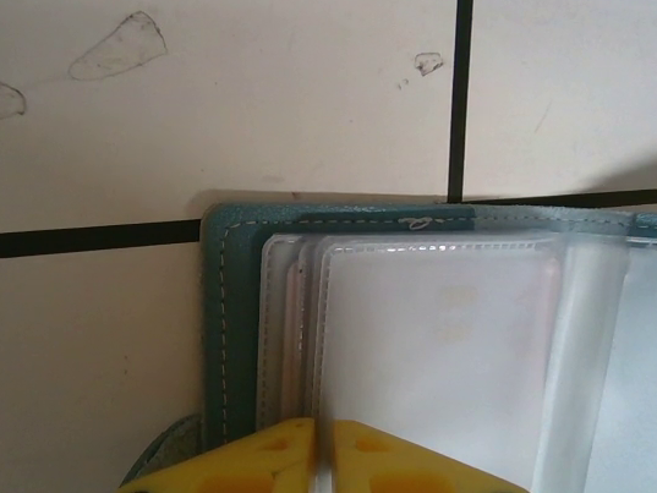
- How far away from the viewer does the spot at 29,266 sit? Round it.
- Around 8 cm.
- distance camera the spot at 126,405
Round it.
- Around 9 cm.
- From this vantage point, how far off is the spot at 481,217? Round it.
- Around 11 cm.
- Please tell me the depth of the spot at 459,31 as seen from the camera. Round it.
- Around 10 cm.
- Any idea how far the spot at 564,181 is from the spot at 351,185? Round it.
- Around 6 cm.
